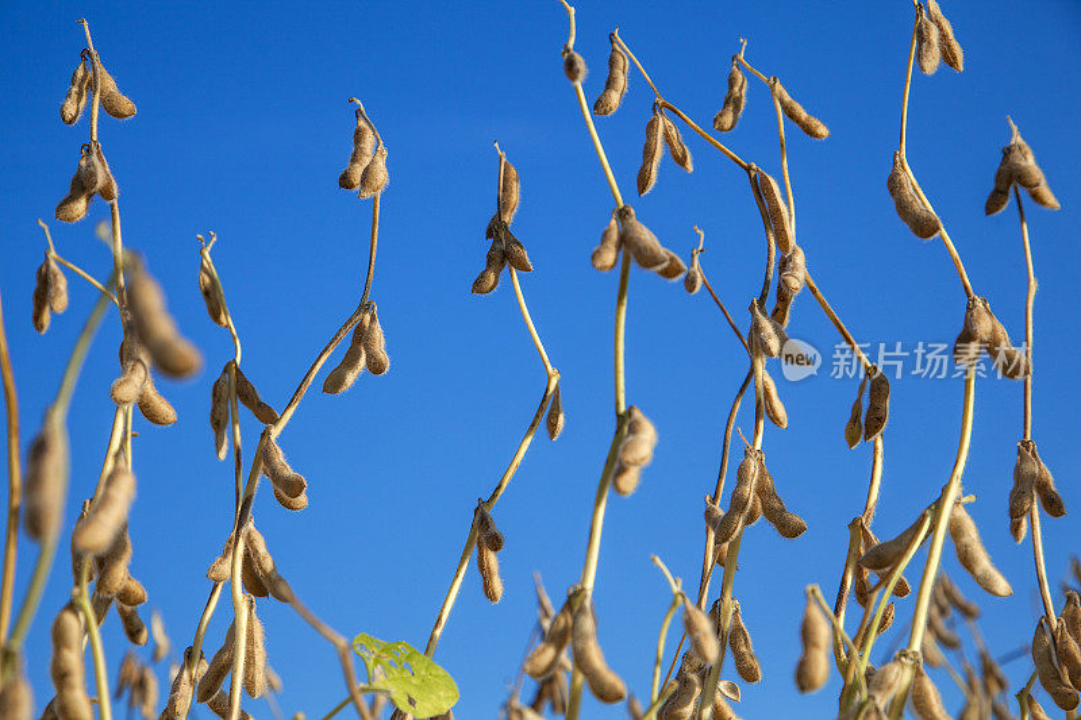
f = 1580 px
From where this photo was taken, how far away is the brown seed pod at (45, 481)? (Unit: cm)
48.8cm
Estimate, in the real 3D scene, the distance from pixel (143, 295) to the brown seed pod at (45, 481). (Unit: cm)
6.7cm
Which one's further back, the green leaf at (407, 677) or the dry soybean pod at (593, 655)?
The green leaf
